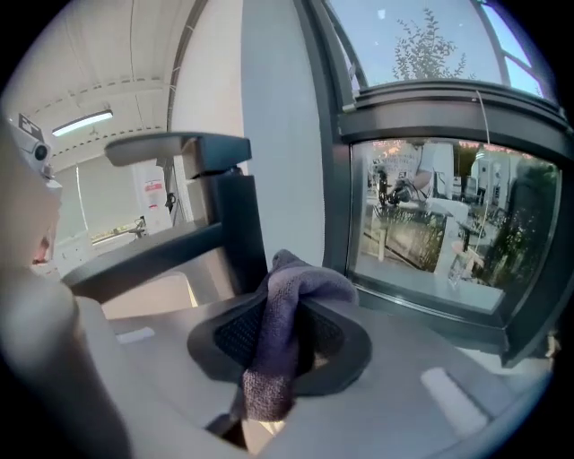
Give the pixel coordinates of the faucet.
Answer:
(224, 202)

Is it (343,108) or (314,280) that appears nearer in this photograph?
(314,280)

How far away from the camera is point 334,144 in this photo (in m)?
0.330

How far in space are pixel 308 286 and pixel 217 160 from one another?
108 millimetres

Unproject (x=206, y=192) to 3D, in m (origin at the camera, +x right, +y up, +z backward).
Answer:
(-0.049, 0.022, -0.078)

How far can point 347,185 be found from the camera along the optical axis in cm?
41.3

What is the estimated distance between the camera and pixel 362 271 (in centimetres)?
53.2

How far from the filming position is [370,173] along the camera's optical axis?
0.410 m

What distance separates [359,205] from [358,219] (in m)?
0.053

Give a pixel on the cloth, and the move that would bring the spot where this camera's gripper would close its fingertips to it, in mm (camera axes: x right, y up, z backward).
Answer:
(280, 308), offset (5, -4, 21)

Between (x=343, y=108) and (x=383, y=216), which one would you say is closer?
(x=343, y=108)

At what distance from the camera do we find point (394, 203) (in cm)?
38.7

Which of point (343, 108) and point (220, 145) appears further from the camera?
point (343, 108)

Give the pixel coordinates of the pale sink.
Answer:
(157, 296)

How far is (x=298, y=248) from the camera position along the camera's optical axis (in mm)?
341

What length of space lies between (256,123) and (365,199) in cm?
43.9

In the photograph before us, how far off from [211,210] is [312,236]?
0.316 meters

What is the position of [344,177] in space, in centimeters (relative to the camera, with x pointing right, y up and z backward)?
(19.3, 15.4, -39.4)

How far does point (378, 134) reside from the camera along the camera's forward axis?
11.18 inches

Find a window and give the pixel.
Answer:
(449, 214)

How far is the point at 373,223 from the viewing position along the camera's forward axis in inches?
18.27
